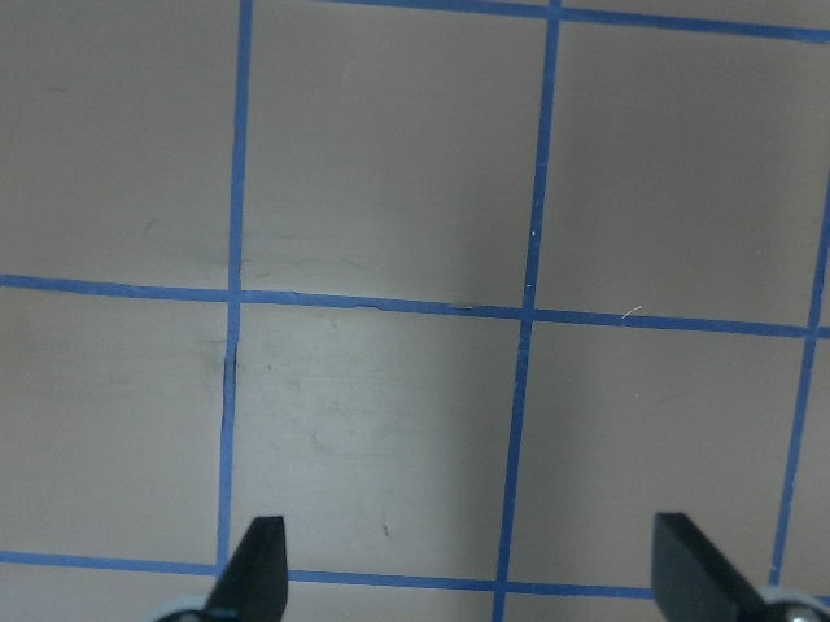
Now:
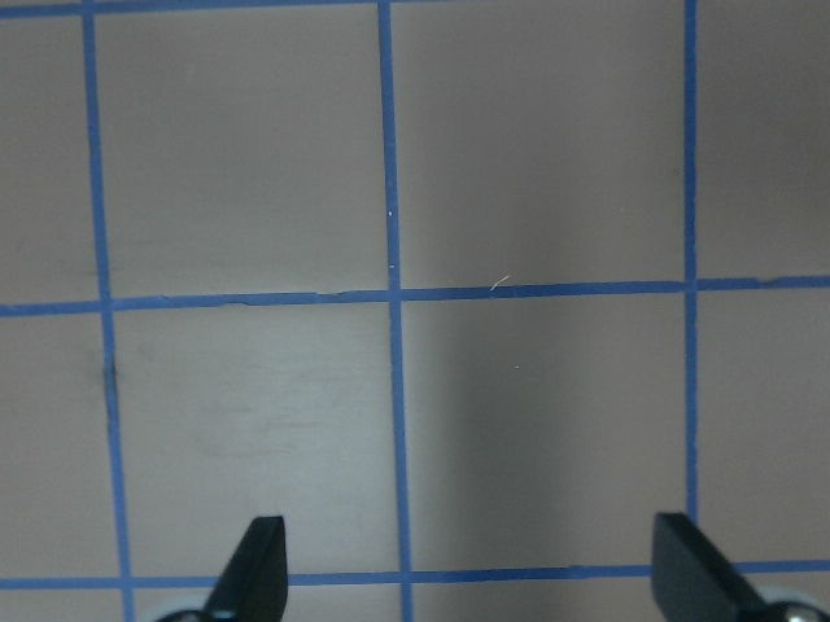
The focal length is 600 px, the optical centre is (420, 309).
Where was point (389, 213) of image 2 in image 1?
[532, 232]
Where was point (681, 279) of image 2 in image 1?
[804, 325]
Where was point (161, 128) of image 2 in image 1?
[310, 121]
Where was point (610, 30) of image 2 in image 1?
[771, 75]
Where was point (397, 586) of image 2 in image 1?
[491, 594]
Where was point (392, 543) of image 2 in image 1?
[494, 553]
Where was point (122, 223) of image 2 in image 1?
[259, 214]
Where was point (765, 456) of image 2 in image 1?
out of view
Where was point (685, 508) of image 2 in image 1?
[775, 542]
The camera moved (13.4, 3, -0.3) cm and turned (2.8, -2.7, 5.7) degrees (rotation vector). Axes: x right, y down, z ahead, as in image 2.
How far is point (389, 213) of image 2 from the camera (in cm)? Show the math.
Match in image 1: (532, 232)
Lens distortion: small
Corrected for the turn = (532, 232) rotated by (-2.8, 2.7, -5.7) degrees = (554, 249)
Shift in x = 554 − 389 = 165 px
Pixels from centre = 554 − 420 = 134 px
Depth = (focal length × move right − pixels from centre × move ahead) / shift = (600 × 13.4 − 134 × (-0.3)) / 165 = (8040 − (-40.2)) / 165 = 8080.2 / 165 = 49.0 cm
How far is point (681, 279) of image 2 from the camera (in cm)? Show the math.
Match in image 1: (804, 325)
Lens distortion: small
Corrected for the turn = (804, 325) rotated by (-2.8, 2.7, -5.7) degrees = (847, 314)
Shift in x = 847 − 681 = 166 px
Pixels from centre = 847 − 420 = 427 px
Depth = (focal length × move right − pixels from centre × move ahead) / shift = (600 × 13.4 − 427 × (-0.3)) / 166 = (8040 − (-128.1)) / 166 = 8168.1 / 166 = 49.2 cm
